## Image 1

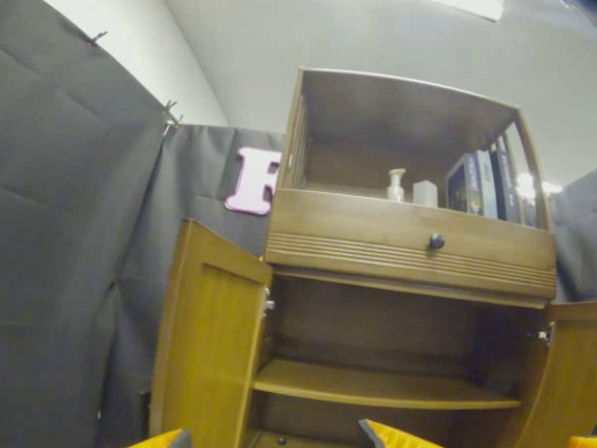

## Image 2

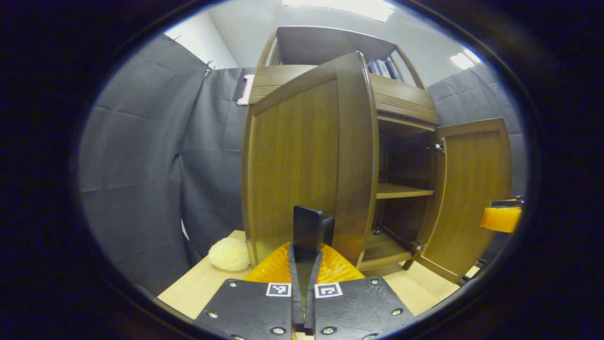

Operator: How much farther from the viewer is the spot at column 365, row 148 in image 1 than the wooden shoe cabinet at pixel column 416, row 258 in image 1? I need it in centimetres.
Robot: 24.6
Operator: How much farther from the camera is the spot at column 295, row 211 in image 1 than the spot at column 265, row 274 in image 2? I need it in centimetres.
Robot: 26.5
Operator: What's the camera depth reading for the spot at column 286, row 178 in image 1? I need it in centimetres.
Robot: 36.7
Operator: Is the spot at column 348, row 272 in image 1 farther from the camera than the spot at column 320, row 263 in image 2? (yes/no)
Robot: yes
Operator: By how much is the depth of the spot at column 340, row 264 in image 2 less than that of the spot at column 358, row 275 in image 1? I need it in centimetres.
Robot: 23.1
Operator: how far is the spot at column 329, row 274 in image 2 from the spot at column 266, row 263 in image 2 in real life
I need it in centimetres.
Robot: 4.5
